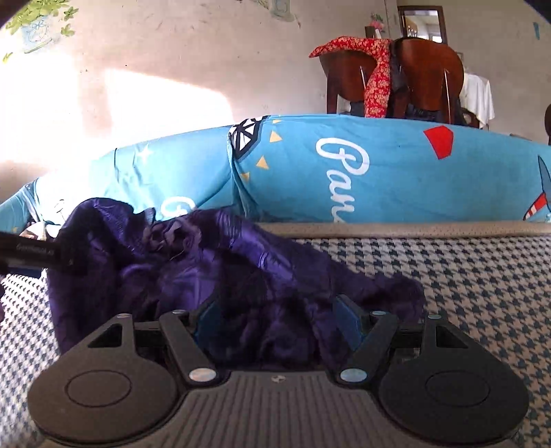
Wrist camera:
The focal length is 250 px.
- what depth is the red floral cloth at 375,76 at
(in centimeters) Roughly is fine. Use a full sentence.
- Along the camera's viewing axis, the red floral cloth at 375,76 is 90 centimeters out.
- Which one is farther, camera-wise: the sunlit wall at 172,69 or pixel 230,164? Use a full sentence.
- Comparing the sunlit wall at 172,69 with pixel 230,164, the object at greater depth is the sunlit wall at 172,69.
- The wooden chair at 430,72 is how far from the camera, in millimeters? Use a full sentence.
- The distance between the lens and the wooden chair at 430,72 is 742 millimeters.
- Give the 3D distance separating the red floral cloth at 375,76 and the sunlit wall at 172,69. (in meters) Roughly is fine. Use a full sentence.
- The real-world distance between the red floral cloth at 375,76 and the sunlit wall at 172,69 is approximately 0.86 meters.
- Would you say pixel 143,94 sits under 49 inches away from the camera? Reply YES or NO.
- YES.
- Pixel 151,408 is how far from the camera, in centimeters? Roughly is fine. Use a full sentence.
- Seen from the camera, pixel 151,408 lies at a depth of 4 centimeters.
